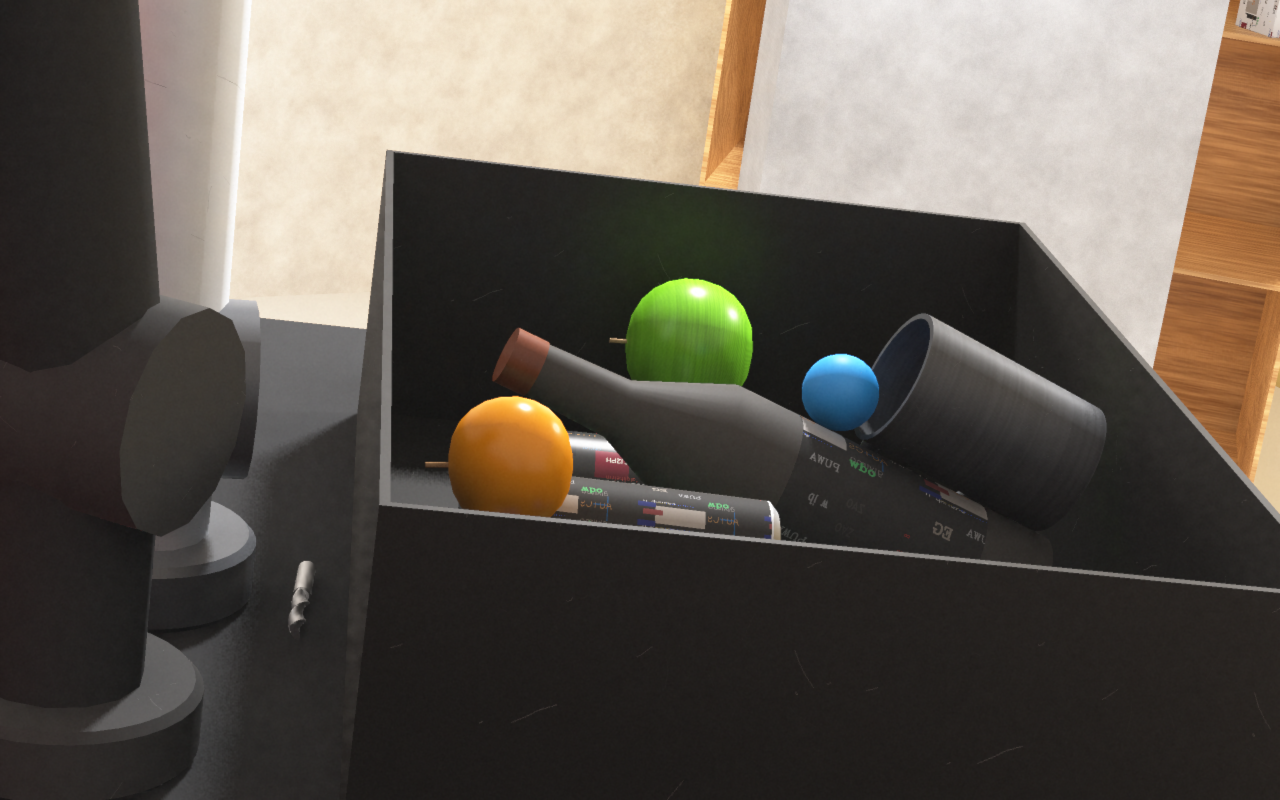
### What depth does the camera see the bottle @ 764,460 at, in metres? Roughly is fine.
1.3

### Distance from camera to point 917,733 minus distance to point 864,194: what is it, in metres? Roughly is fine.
-1.6

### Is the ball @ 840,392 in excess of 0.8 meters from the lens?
yes

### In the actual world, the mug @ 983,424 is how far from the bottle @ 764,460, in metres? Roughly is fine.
0.1

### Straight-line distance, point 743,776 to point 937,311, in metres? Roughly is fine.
0.6

